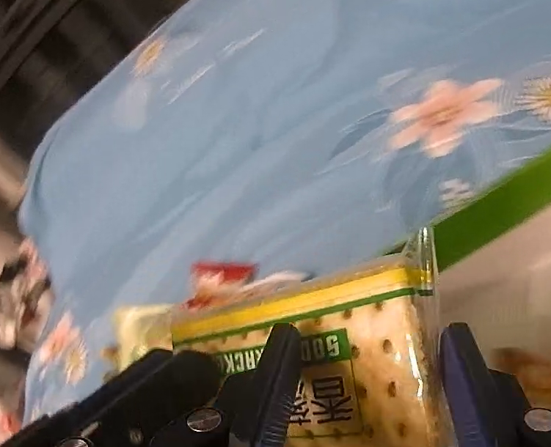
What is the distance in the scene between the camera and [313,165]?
18.08 inches

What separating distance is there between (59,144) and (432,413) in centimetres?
78.0

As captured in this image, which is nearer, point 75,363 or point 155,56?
point 75,363

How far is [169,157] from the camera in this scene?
0.64 metres

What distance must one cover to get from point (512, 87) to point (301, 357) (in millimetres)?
324

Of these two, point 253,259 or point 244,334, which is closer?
point 244,334

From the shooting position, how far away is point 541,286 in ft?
0.71

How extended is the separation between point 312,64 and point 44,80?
3.539 ft

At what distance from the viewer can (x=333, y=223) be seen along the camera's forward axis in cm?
38.0

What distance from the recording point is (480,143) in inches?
12.64

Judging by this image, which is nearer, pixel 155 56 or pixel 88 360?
pixel 88 360

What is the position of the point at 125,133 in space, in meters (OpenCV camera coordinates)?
(-0.235, -0.135, 0.666)

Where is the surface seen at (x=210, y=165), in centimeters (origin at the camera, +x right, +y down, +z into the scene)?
(-9.0, -7.8, 60.8)

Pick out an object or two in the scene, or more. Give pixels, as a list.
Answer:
- clear-wrapped soda cracker pack [298,303]

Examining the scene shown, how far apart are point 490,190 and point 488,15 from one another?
35.0cm

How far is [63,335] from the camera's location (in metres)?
0.61

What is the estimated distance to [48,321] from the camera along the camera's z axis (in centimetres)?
71.5

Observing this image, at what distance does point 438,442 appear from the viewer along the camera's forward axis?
0.328 feet
